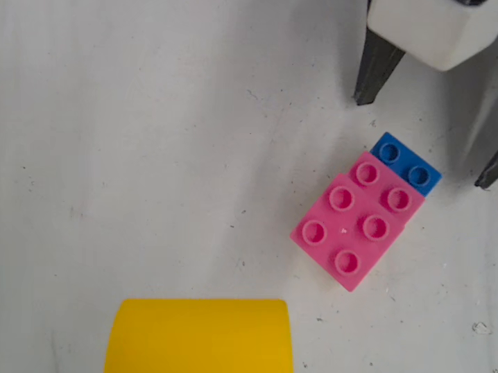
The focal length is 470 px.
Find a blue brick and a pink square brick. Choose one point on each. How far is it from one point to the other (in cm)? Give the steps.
Blue brick: pixel (395, 154), depth ≈ 21.5 cm
Pink square brick: pixel (353, 224), depth ≈ 19.6 cm
Offset across the image ≈ 3.8 cm
Depth offset = 21.5 − 19.6 = 1.9 cm
Distance = √(offset across the image² + depth offset²) = √(3.8² + 1.9²) = 4.2 cm
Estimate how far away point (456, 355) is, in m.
0.231
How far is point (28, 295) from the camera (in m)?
0.293
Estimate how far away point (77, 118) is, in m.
0.299
